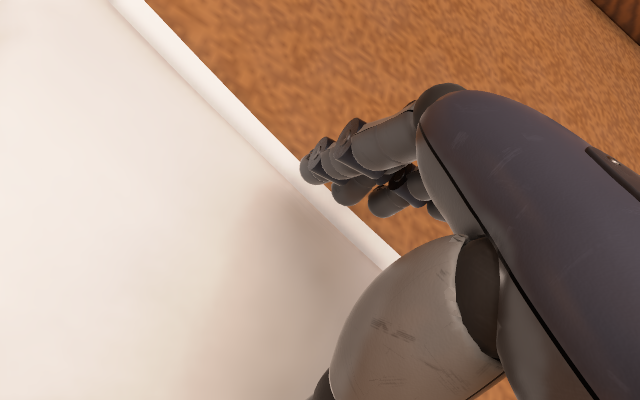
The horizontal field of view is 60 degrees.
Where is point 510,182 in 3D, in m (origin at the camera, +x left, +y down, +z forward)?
(-0.034, -0.003, 0.099)

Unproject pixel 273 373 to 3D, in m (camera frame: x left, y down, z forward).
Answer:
(0.018, 0.065, 0.207)

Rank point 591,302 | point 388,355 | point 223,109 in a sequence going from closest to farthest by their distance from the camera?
1. point 591,302
2. point 388,355
3. point 223,109

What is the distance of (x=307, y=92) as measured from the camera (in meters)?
0.346

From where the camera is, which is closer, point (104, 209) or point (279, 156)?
point (104, 209)

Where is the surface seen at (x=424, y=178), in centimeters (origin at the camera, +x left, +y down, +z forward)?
(-2.4, -0.5, 12.4)

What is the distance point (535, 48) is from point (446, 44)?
14.7cm

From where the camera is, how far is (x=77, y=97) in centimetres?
20.6

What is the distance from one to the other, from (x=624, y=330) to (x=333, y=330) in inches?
6.63

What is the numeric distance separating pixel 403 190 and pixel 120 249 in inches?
4.23

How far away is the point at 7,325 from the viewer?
169 millimetres

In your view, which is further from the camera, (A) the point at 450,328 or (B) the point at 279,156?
(B) the point at 279,156

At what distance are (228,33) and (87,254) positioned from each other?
0.612 feet

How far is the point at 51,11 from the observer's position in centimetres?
22.2

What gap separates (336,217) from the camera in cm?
29.2

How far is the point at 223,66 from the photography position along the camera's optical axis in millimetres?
316

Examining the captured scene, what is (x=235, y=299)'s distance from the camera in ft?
0.686

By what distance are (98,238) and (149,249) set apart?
0.018 metres

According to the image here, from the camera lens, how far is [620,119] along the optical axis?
0.607 meters

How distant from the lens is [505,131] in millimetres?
111

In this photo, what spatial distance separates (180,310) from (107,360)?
29mm

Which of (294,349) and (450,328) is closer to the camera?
(450,328)

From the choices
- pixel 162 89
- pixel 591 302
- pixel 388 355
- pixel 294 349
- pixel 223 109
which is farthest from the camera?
pixel 223 109
